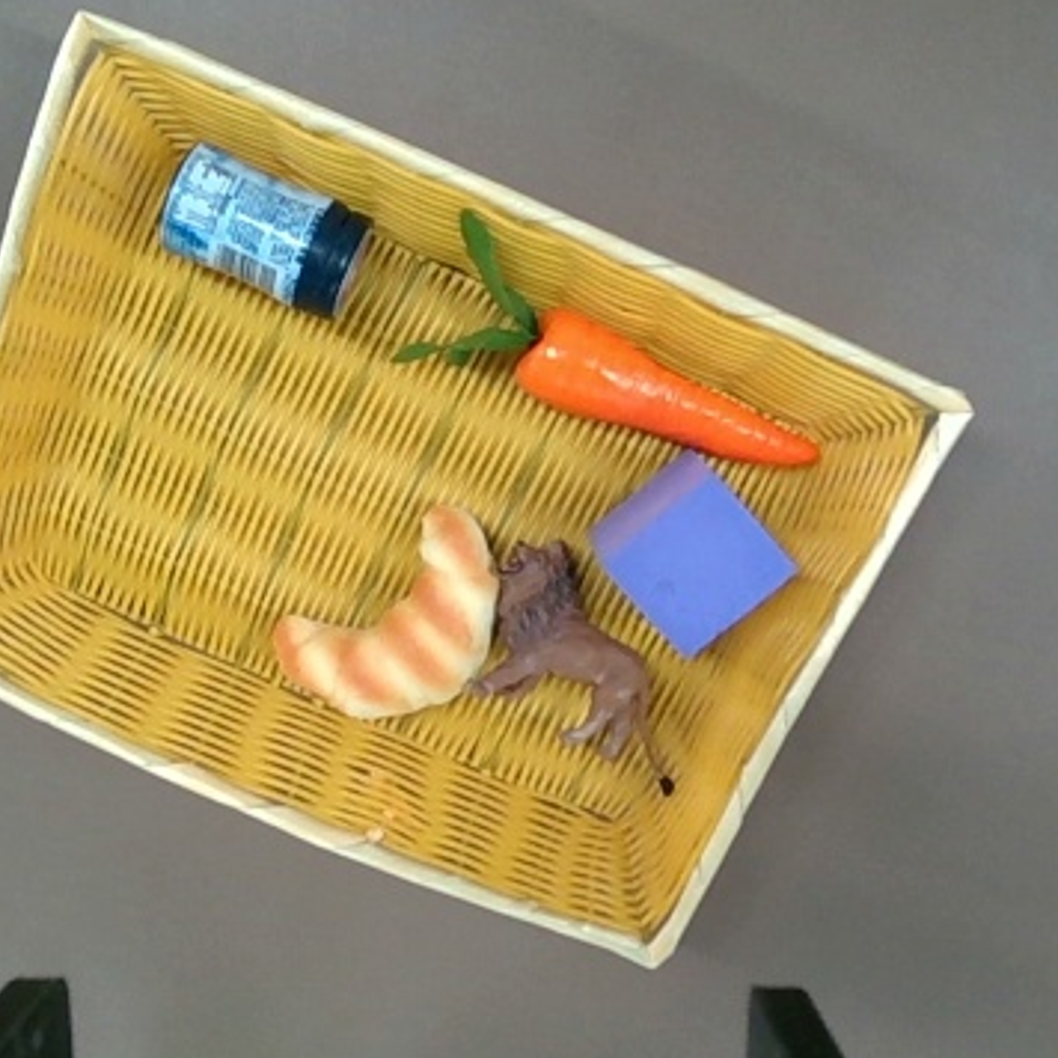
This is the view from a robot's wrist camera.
In terms of actual physical length, which is longer, the blue-white label or the yellow basket at (x=182, y=462)?
[A] the yellow basket
[B] the blue-white label
A

What horizontal direction, left or right, takes the toy carrot to the blue-white label in this picture?
[A] left
[B] right
A

Compared with the toy carrot, which side is the yellow basket at (x=182, y=462) on in the image, left or right?
[A] left
[B] right
A

To reach the yellow basket at (x=182, y=462) in this image, which way should the blue-white label go vertically?
[A] up
[B] down
B

